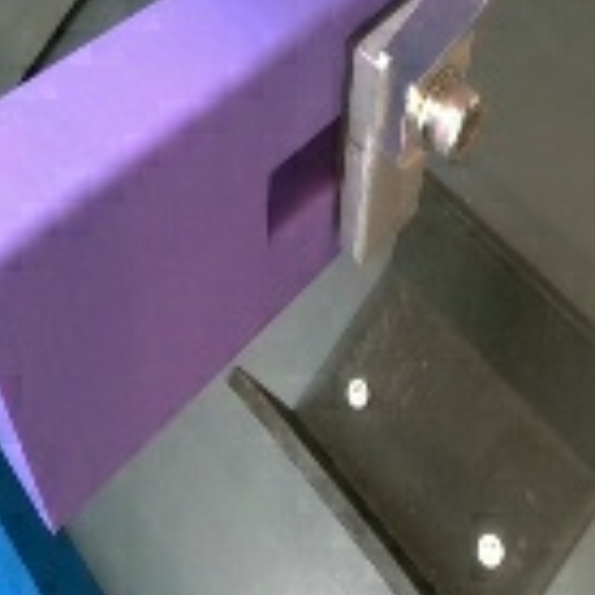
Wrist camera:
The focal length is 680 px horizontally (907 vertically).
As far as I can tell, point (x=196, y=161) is 4.5 inches from the camera.
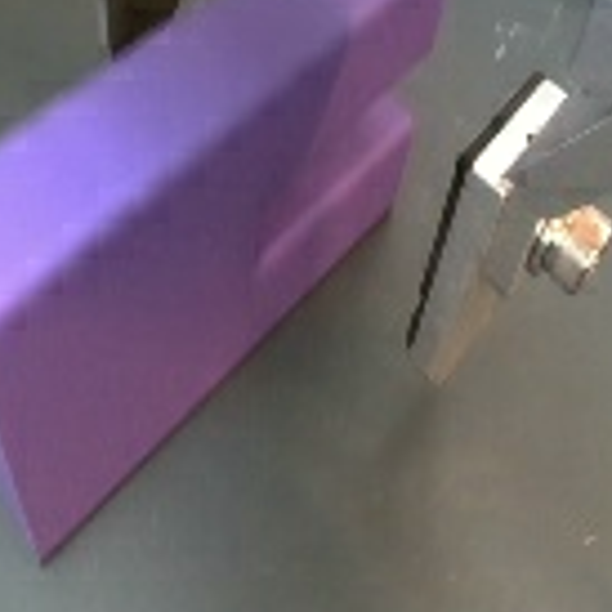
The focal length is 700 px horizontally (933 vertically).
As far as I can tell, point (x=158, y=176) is 3.7 inches from the camera.
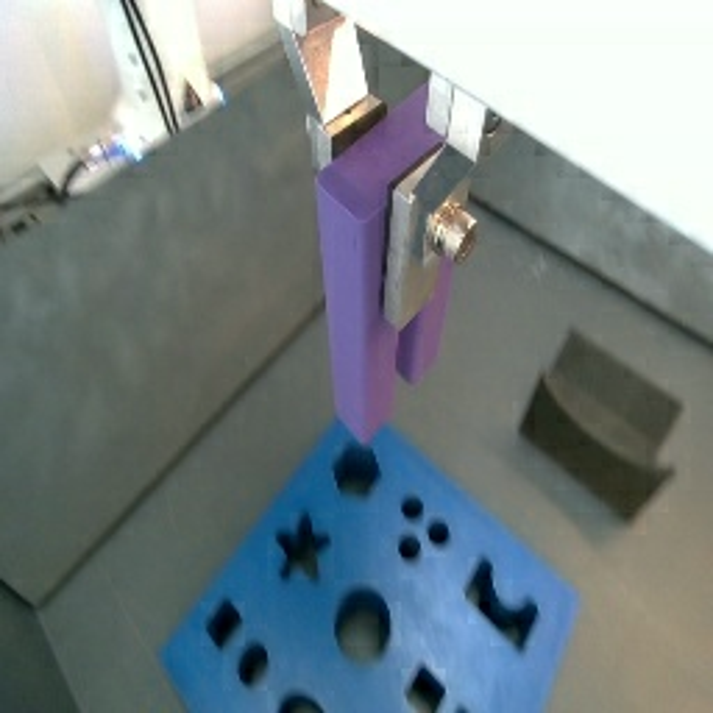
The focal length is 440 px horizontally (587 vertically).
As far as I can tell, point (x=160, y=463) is 17.3 inches from the camera.
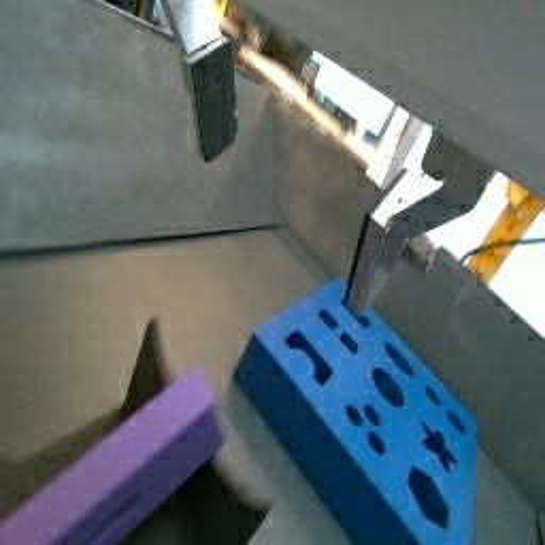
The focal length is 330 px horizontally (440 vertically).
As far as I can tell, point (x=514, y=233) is 20.2 inches from the camera.
